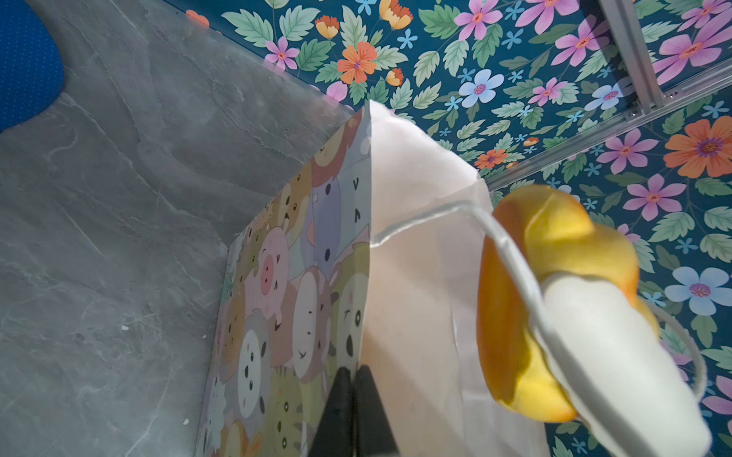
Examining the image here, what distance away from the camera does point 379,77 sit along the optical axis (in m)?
0.530

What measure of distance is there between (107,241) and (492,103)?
0.701 meters

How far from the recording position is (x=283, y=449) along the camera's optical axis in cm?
11.5

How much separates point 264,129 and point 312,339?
38.6 cm

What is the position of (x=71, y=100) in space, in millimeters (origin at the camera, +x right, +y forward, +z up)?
(-315, 272, 129)

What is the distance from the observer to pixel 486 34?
18.65 inches

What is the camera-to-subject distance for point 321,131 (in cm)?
49.4

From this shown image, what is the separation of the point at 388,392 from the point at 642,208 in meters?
0.829

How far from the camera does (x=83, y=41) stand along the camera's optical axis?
0.295 meters

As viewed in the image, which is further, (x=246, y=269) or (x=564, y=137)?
(x=564, y=137)

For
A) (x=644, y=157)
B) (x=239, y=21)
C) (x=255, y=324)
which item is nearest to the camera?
(x=255, y=324)

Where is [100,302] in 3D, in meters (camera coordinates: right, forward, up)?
(-0.251, 0.242, -0.065)

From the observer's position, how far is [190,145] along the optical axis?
33.7cm

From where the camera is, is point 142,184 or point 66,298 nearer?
point 66,298

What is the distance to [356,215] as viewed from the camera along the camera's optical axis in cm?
10.3

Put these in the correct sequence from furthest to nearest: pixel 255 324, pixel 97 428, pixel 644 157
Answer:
pixel 644 157, pixel 97 428, pixel 255 324

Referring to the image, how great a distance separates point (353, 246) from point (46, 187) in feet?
1.095

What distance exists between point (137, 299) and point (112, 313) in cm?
2.1

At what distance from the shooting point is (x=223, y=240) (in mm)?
328

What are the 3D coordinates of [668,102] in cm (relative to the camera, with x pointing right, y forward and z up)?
(65.1, 59.7, 25.4)

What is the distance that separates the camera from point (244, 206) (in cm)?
35.8

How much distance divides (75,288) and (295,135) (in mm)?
329

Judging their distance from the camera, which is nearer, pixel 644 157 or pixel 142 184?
pixel 142 184
